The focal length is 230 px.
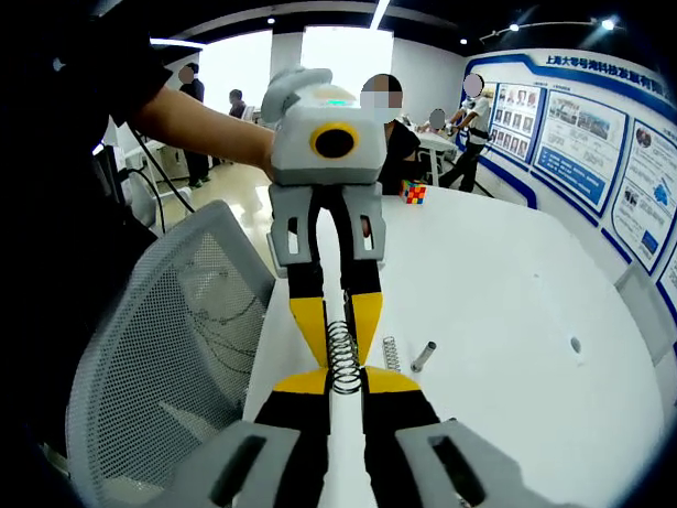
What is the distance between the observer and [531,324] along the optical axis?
310 mm

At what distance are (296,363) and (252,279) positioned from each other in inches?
6.28

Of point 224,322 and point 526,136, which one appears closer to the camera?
point 224,322

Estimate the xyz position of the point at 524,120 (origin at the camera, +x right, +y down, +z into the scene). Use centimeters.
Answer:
(234.8, -173.8, 187.3)

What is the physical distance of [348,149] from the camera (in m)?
0.131

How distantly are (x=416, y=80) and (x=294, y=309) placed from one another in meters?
4.878

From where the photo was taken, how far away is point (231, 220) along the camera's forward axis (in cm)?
31.9

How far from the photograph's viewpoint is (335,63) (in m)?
3.277

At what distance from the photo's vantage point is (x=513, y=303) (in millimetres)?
355

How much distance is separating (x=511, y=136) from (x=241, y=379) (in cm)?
363.8

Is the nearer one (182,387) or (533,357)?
(182,387)

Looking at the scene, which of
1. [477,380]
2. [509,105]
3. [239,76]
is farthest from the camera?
[239,76]

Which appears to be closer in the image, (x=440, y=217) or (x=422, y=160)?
(x=440, y=217)

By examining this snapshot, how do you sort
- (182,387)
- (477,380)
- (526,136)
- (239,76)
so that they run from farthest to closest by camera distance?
1. (239,76)
2. (526,136)
3. (477,380)
4. (182,387)

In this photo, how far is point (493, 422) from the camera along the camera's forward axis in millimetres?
188

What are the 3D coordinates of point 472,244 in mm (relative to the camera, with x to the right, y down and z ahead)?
(333, -26, 509)

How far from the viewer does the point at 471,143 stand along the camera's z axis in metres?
2.089

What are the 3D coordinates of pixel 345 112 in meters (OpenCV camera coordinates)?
(0.003, -0.078, 0.112)

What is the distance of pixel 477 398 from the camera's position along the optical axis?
22.2cm

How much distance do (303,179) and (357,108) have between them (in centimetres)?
6.2

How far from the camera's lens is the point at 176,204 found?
224.3 centimetres

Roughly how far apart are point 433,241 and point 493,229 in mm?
259

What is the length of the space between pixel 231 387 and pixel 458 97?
522.1cm
